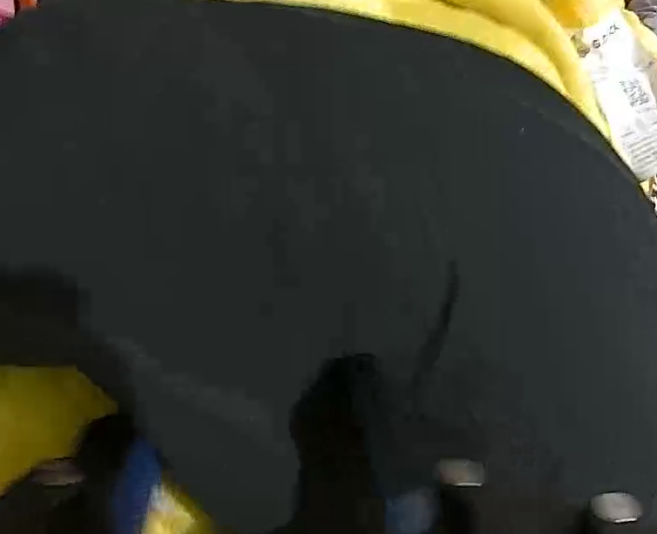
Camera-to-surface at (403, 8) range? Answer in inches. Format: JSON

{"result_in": 7.5}

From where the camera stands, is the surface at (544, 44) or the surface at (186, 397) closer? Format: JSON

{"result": "surface at (186, 397)"}

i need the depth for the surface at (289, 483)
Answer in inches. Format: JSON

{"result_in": 3.7}

